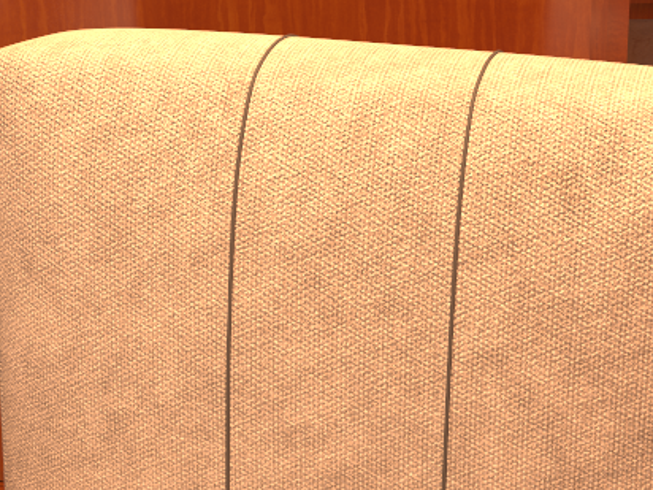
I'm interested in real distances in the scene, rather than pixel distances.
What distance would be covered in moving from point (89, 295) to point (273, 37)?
210mm

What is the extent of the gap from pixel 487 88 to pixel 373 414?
8.6 inches

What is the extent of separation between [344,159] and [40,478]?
12.8 inches

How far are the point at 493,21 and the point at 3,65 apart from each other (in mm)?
567

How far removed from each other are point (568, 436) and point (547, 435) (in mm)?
13

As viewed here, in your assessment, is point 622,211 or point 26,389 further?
point 26,389

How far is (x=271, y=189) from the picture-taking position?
90 centimetres

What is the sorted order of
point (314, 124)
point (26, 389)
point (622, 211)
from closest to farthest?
point (622, 211)
point (314, 124)
point (26, 389)

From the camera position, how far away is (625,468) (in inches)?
34.1

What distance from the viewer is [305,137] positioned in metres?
0.89

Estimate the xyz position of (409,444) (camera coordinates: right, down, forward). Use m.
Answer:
(0.05, 0.13, 0.90)

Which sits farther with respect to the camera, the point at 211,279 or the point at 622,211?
the point at 211,279

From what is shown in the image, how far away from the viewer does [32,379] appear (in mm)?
998

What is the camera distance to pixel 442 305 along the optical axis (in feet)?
2.86

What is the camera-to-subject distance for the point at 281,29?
138 cm

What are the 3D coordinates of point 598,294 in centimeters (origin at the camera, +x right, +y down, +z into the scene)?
(16, 3, 84)

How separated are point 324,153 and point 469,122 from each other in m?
0.09

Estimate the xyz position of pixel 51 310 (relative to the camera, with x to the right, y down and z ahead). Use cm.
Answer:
(-18, 4, 97)

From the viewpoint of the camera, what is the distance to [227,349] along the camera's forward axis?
922 mm

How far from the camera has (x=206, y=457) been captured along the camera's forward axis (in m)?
0.95

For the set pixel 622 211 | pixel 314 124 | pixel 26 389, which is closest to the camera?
pixel 622 211

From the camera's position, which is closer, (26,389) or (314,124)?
(314,124)

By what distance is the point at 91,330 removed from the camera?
960mm
